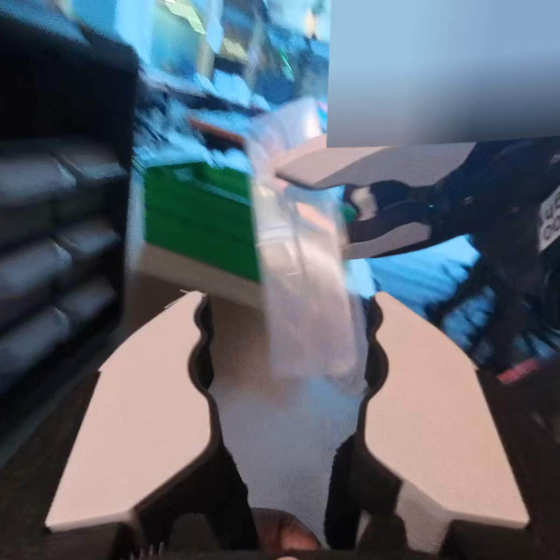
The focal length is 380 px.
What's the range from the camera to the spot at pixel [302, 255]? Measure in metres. It's roughly 0.172 m from the lens.
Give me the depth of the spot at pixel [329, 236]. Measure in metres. I'd estimate 0.174 m.
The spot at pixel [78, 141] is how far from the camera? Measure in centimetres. Roughly 23.6 cm.
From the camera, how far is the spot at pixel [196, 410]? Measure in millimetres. It's roughly 78 mm from the lens.
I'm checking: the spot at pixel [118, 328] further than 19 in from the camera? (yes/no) no
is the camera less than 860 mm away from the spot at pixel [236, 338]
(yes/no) yes
